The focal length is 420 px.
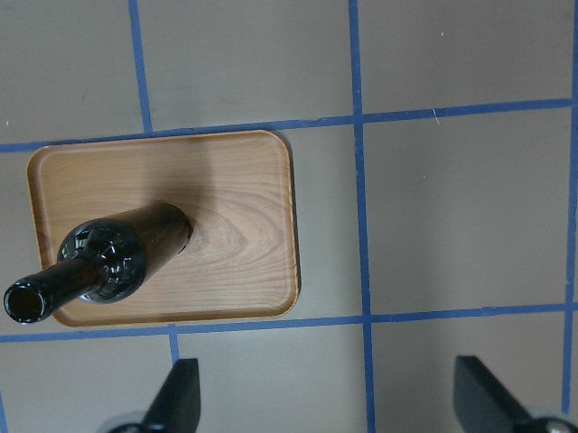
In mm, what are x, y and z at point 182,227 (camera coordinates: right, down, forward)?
(-123, 11, 476)

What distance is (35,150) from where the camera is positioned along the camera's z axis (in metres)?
0.50

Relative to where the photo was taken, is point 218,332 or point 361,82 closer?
point 361,82

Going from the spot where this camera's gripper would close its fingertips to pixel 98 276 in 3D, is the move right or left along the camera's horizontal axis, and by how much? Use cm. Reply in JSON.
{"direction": "left", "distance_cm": 16.0}

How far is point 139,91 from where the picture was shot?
0.48m

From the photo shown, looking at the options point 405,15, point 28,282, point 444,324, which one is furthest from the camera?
point 444,324

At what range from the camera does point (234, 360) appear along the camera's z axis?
531 mm

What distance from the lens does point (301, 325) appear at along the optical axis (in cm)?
52.1

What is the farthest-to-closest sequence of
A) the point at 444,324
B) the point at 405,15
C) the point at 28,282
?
the point at 444,324 → the point at 405,15 → the point at 28,282

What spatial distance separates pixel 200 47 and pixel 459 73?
291 millimetres

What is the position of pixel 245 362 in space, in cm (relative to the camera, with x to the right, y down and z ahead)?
(-5.9, 18.3, 53.1)

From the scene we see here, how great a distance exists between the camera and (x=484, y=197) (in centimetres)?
48.8

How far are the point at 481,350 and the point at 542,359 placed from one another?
7.6 cm

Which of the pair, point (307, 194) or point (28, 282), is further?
point (307, 194)

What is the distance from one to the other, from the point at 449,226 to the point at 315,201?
0.527ft

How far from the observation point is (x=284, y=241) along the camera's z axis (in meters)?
0.50

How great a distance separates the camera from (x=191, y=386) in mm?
135

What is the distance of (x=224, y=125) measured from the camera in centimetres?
48.6

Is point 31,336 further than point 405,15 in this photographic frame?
Yes

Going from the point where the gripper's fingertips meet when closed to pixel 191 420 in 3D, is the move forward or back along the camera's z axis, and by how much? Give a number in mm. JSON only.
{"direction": "back", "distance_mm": 25}

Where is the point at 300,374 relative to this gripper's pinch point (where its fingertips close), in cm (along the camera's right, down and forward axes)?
(-0.1, 14.2, 37.1)

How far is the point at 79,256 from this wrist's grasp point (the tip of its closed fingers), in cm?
24.0

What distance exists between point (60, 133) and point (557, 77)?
0.57 m

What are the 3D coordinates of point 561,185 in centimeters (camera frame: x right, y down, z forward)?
(31.2, -3.8, 48.3)

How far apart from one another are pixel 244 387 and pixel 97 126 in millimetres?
368

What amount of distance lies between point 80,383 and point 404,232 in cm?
45.7

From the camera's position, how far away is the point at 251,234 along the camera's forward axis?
50.3 cm
